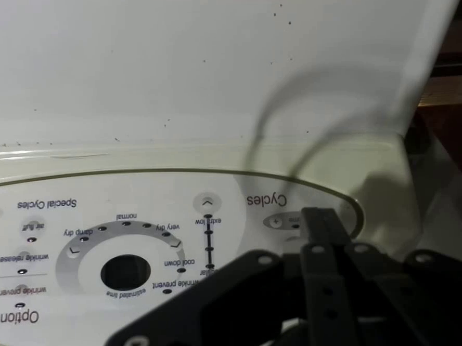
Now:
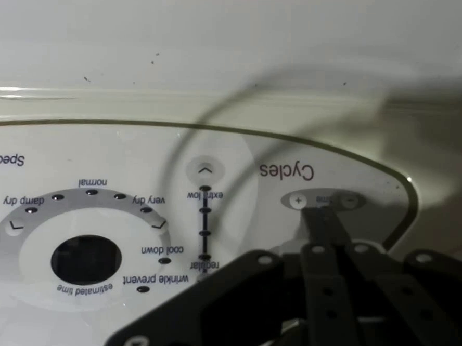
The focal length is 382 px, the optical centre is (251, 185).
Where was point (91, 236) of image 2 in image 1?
[128, 255]
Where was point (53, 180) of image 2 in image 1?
[98, 216]
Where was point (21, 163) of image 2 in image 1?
[74, 205]
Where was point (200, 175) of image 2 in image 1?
[203, 206]
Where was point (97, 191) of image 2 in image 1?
[130, 223]
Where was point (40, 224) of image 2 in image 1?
[91, 248]
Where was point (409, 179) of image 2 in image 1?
[356, 200]
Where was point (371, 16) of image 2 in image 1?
[320, 87]
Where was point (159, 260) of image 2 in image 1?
[177, 270]
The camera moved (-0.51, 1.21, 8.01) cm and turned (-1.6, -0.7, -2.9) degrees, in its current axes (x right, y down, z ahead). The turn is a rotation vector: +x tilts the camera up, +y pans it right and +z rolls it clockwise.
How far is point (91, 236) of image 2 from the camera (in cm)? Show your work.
Same point in image 1: (128, 255)
Lens distortion: small
Without the rotation = (128, 255) rotated by (1.6, 0.7, 2.9) degrees = (131, 238)
Shift in x = 131 - 91 = 40 px
Pixels from centre = 131 - 251 = -120 px
Depth = (focal length · move right - pixels from centre · move ahead) / shift = (382 · (-0.51) - (-120) · 8.01) / 40 = (-194.82 - (-961.2)) / 40 = 766.38 / 40 = 19.2 cm
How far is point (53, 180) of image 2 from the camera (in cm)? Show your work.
Same point in image 1: (98, 216)
Lens distortion: small
Without the rotation = (98, 216) rotated by (1.6, 0.7, 2.9) degrees = (103, 198)
Shift in x = 103 - 53 = 50 px
Pixels from centre = 103 - 251 = -148 px
Depth = (focal length · move right - pixels from centre · move ahead) / shift = (382 · (-0.51) - (-148) · 8.01) / 50 = (-194.82 - (-1185.48)) / 50 = 990.66 / 50 = 19.8 cm
